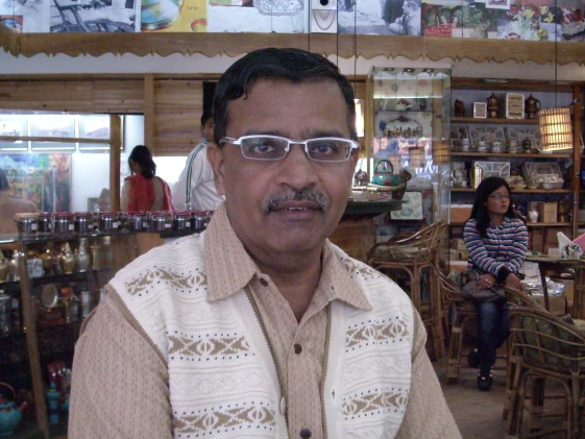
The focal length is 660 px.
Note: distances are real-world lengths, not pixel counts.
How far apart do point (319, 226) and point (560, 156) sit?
8.42 m

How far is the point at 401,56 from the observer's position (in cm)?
756

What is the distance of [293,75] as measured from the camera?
1242mm

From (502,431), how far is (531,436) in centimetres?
61

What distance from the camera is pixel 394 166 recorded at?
8.02 m

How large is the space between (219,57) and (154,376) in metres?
7.00

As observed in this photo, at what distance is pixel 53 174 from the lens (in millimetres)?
5323

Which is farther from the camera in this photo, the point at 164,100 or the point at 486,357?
the point at 164,100

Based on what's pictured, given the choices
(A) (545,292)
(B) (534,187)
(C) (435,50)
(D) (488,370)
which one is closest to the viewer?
(D) (488,370)

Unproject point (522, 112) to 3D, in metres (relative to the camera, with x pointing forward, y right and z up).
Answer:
(8.68, 2.96, 1.38)

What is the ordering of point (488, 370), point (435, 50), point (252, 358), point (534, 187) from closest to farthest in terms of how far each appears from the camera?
point (252, 358) < point (488, 370) < point (435, 50) < point (534, 187)

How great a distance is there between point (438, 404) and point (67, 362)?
2.74 m

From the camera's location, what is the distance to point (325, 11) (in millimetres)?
7692

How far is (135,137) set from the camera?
8527 millimetres

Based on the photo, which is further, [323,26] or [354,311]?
[323,26]

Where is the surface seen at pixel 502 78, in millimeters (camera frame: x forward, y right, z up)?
(8667, 2687, 1809)

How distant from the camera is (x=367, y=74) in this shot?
831 centimetres

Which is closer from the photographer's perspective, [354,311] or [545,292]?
[354,311]

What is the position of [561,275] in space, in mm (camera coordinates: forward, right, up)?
(6376, 2535, -533)

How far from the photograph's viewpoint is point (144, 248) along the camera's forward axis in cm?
387

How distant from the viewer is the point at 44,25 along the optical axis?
739 cm

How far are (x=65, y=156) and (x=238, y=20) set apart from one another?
10.5ft

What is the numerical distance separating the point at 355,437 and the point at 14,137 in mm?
4496
